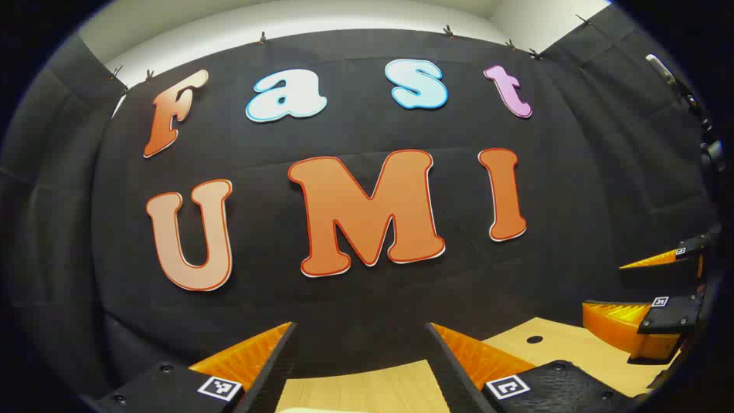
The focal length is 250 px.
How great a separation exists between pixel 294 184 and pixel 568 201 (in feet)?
3.095

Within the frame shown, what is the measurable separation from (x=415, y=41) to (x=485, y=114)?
406mm

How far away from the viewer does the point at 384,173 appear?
61.6 cm

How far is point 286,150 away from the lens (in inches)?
23.70

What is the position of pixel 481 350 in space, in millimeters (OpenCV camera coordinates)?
(57, 78, 91)

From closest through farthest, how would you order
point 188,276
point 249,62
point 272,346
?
1. point 272,346
2. point 188,276
3. point 249,62

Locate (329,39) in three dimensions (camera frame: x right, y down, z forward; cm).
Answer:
(-12.5, -66.9, 67.6)

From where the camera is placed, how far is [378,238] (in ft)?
1.961

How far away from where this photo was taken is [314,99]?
0.632 metres

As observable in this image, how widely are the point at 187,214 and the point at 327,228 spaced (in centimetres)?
39.9

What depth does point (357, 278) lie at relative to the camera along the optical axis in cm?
59.2

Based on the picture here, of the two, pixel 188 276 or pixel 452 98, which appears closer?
pixel 188 276

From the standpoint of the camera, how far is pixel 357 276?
1.943 feet

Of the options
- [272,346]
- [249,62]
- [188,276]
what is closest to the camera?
[272,346]

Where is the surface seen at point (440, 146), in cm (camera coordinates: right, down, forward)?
(20.7, -19.4, 65.7)

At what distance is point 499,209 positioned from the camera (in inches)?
25.87

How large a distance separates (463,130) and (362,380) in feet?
2.917

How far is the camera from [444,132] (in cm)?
66.4

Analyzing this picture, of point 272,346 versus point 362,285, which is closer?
point 272,346

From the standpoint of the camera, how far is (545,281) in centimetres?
67.1

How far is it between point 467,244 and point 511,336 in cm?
40.8

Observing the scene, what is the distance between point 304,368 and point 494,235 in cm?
71.6
